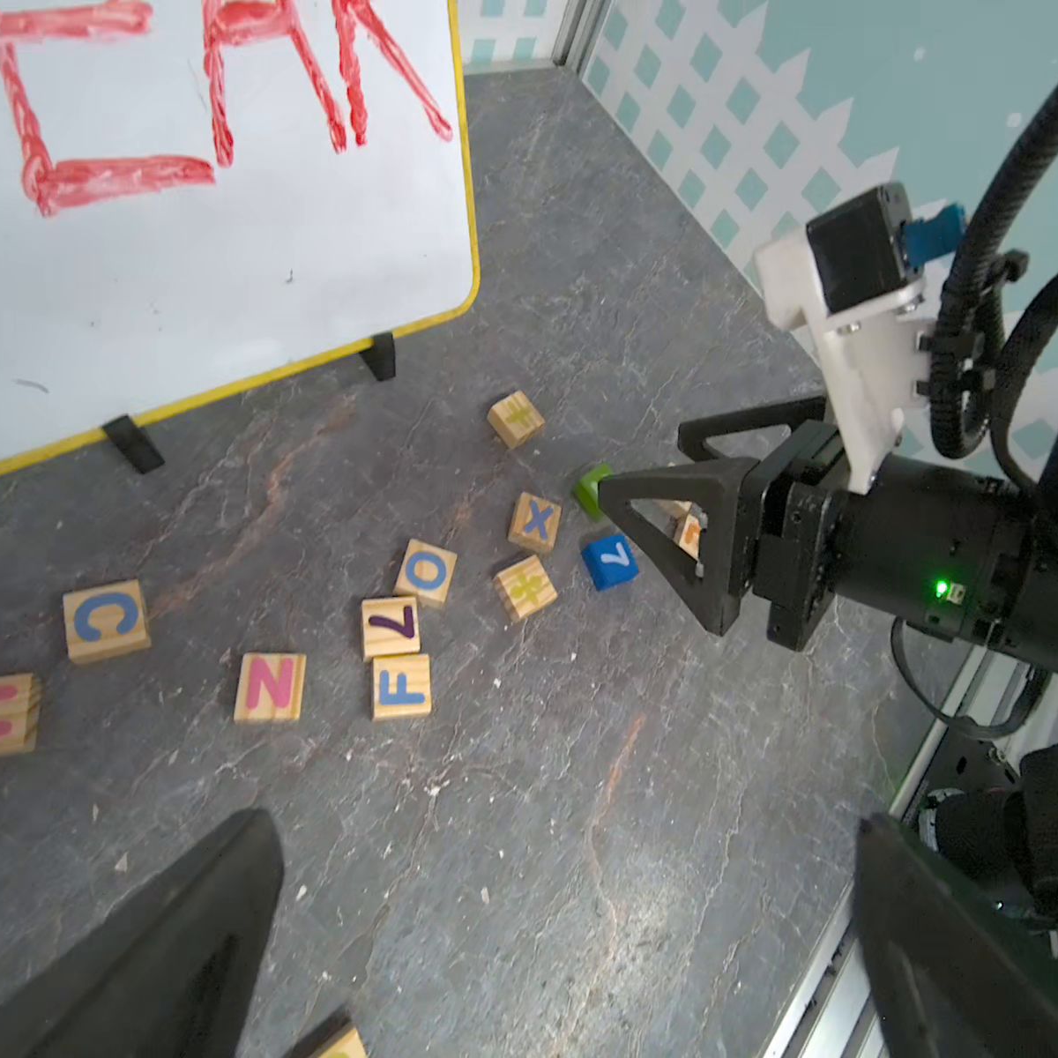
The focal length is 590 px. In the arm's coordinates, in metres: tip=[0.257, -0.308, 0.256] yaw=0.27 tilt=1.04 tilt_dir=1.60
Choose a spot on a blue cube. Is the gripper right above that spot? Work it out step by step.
Blue cube: pixel (609, 560)
Where the gripper would land: (377, 867)
Error right in the picture: about 0.127 m
Error up in the picture: about 0.170 m
Picture right, in the arm's axes = (cos(yaw), sin(yaw)) = (cos(0.27), sin(0.27)) = (0.964, 0.267)
Picture up, in the arm's axes = (-sin(yaw), cos(yaw)) = (-0.267, 0.964)
Move = error right * picture right + error up * picture up = 0.127 * (0.964, 0.267) + 0.170 * (-0.267, 0.964) = (0.077, 0.198) m
New position = tip + move = (0.257, -0.308) + (0.077, 0.198) = (0.334, -0.110) m
Distance to move = sqrt(0.077^2 + 0.198^2) = 0.212 m
Lined up (within 0.02 m)? 0.212 >= 0.02, so no
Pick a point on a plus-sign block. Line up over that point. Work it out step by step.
Plus-sign block: pixel (515, 416)
Where the gripper would land: (377, 867)
Error right in the picture: about 0.056 m
Error up in the picture: about 0.264 m
Picture right, in the arm's axes = (cos(yaw), sin(yaw)) = (cos(0.27), sin(0.27)) = (0.964, 0.267)
Picture up, in the arm's axes = (-sin(yaw), cos(yaw)) = (-0.267, 0.964)
Move = error right * picture right + error up * picture up = 0.056 * (0.964, 0.267) + 0.264 * (-0.267, 0.964) = (-0.017, 0.269) m
New position = tip + move = (0.257, -0.308) + (-0.017, 0.269) = (0.240, -0.039) m
Distance to move = sqrt((-0.017)^2 + 0.269^2) = 0.270 m
Lined up to begin with (within 0.02 m)? 0.270 >= 0.02, so no
